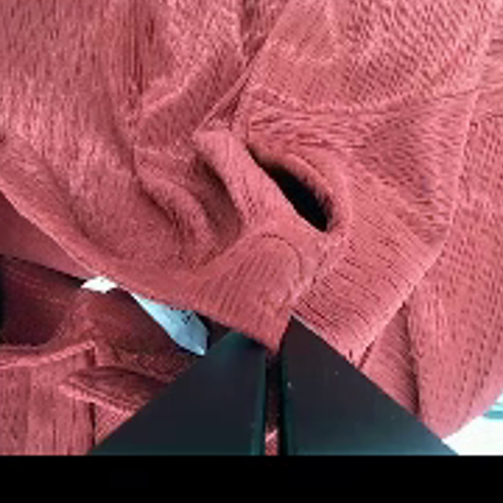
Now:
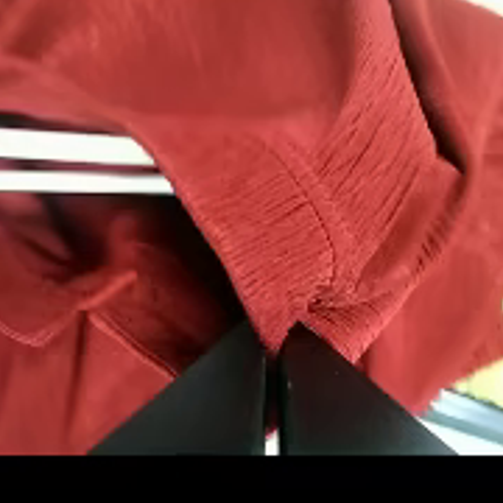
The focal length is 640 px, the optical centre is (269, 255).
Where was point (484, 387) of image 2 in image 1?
out of view
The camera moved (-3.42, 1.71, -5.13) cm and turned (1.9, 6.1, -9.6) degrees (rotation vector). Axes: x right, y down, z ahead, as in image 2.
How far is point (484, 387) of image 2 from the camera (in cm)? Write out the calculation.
Match in image 1: out of view, so can't triangulate
Estimated depth ≈ 44.2 cm
